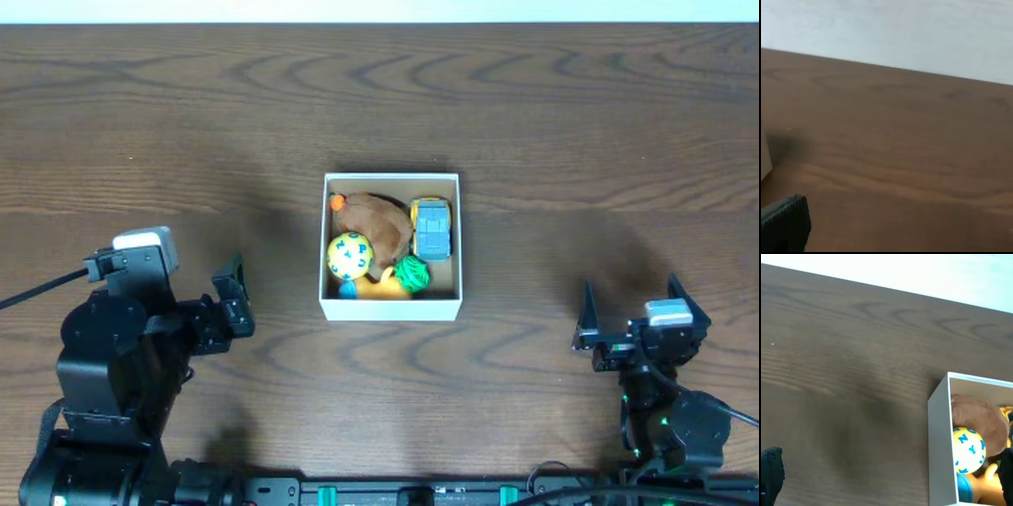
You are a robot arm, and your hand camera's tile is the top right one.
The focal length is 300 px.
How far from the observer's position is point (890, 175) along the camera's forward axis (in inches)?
14.14

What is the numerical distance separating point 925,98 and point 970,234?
0.274m

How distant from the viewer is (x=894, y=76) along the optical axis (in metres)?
0.587

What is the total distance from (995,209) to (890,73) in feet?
1.176

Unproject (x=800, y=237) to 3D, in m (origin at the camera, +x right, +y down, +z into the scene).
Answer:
(-0.025, 0.034, 0.098)

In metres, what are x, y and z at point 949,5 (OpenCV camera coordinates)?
(0.114, -0.221, 0.529)

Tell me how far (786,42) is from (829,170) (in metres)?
0.386

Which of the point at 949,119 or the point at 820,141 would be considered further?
the point at 949,119

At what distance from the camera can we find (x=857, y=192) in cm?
33.6

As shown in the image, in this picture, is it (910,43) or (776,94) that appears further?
(910,43)

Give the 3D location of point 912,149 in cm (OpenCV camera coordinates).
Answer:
(3.5, 3.1, 39.9)

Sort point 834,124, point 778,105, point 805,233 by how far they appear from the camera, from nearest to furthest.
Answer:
1. point 805,233
2. point 834,124
3. point 778,105

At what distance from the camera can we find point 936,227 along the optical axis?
297 mm

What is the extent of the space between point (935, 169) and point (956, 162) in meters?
0.033

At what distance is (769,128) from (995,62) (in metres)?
0.407

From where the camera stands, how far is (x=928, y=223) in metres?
0.300

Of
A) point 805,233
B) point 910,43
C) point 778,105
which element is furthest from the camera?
point 910,43

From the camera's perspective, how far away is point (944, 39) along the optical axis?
56.4 cm

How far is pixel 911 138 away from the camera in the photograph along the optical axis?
418 millimetres

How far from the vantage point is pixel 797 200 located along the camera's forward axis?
0.096 meters

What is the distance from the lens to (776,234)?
0.085m

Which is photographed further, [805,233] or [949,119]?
[949,119]

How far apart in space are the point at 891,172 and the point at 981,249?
0.136 metres
